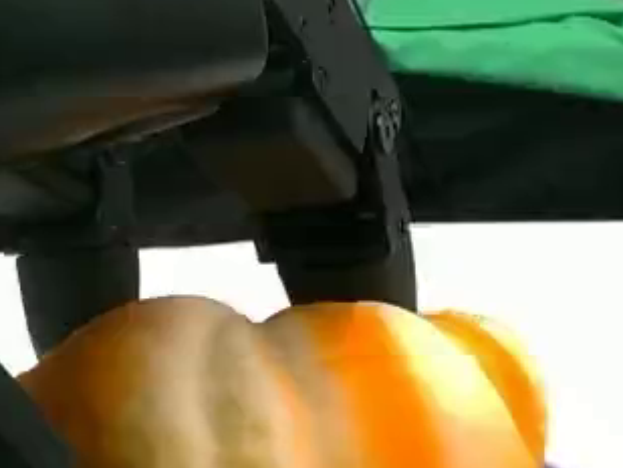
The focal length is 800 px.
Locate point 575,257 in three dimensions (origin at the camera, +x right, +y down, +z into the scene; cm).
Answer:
(16.0, 1.5, 48.9)

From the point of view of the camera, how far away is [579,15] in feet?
2.405

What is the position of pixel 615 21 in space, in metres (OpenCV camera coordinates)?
(0.273, -0.191, 0.739)

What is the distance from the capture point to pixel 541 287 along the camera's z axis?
0.447m

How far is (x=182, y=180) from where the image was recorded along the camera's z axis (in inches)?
26.41

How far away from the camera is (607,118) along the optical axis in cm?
70.5

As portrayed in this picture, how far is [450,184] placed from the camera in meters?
0.706

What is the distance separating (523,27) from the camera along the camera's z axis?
2.318 ft

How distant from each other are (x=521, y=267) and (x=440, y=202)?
0.241 metres

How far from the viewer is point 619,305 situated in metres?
0.427

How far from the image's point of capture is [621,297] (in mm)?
438

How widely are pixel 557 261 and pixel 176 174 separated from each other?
326 mm

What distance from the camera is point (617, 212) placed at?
73.3cm

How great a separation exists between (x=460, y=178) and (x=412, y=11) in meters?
0.167

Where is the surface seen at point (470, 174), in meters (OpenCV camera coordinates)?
(0.138, -0.051, 0.706)
